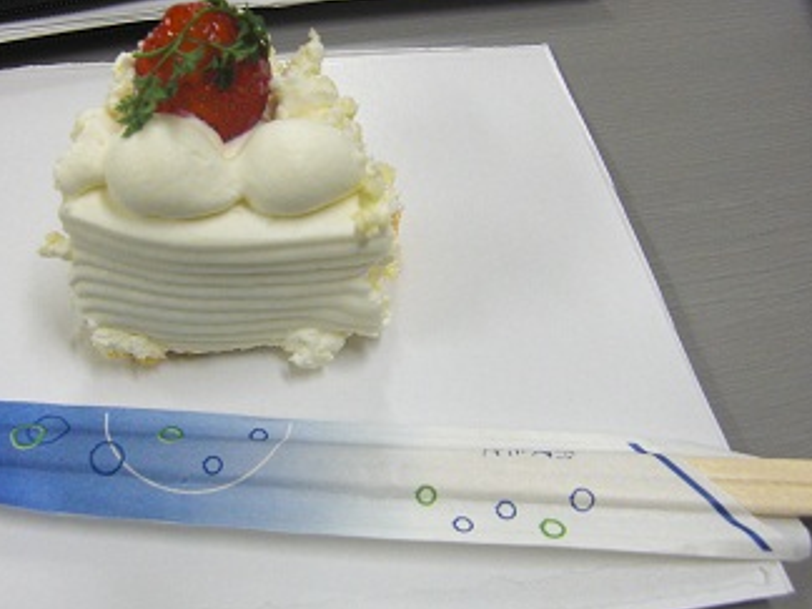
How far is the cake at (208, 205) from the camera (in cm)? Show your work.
Endpoints: (41, 246), (397, 246)
Real size ≈ 8.6 cm
Size in pixels = 397 − 41 = 356 px
Focal length ≈ 890 px
Depth = focal length × real size / size in pixels = 890 × 8.6 / 356 = 21.5 cm
